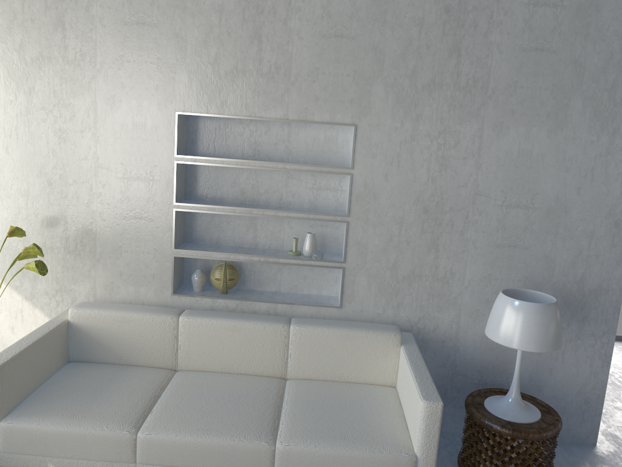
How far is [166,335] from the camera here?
2.75 m

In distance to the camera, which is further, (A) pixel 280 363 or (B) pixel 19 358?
(A) pixel 280 363

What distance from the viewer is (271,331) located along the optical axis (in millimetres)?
2724

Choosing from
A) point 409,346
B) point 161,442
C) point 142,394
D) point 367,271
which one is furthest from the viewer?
point 367,271

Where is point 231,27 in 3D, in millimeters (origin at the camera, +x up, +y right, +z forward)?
(1035, -398, 2703)

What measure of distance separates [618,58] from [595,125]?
34 cm

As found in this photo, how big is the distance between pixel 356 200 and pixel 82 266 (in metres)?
1.53

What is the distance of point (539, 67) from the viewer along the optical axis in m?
2.70

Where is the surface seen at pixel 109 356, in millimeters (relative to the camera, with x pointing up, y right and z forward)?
(-630, -1039, 2772)

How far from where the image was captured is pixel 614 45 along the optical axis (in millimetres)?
2667

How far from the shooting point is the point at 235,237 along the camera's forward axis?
10.2ft

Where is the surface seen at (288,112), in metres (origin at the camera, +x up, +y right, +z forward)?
(0.62, -0.12, 2.77)

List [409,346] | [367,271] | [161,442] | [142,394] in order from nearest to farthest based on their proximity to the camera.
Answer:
[161,442], [142,394], [409,346], [367,271]

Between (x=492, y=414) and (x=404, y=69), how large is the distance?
5.73 feet

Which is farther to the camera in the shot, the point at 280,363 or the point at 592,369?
the point at 592,369

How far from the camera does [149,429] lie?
2213 millimetres

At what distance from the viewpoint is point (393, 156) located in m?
2.79

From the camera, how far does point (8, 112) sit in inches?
111

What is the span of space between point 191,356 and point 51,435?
29.3 inches

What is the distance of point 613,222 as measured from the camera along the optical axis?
2.82 m

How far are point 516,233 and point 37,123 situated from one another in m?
2.58

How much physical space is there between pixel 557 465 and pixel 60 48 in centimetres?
335

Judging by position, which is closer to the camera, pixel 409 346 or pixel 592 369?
pixel 409 346
